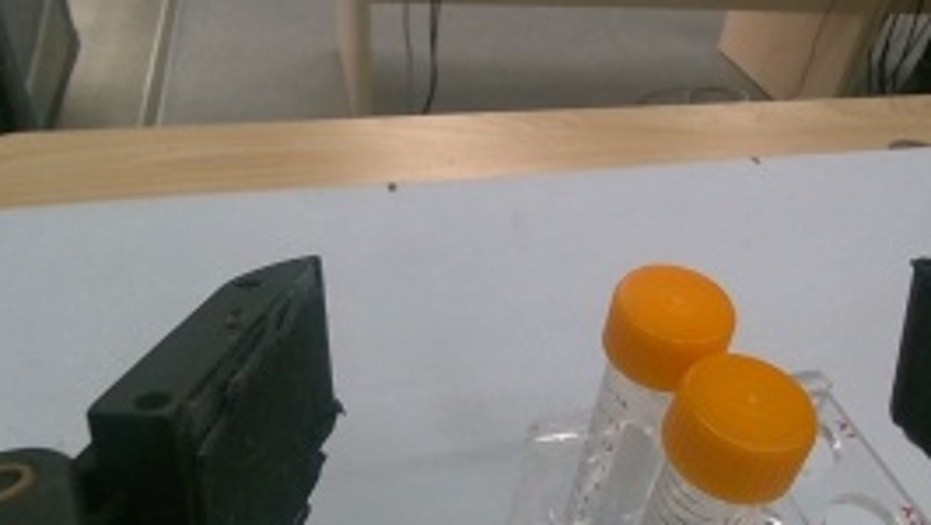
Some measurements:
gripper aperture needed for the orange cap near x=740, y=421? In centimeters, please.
2.0 cm.

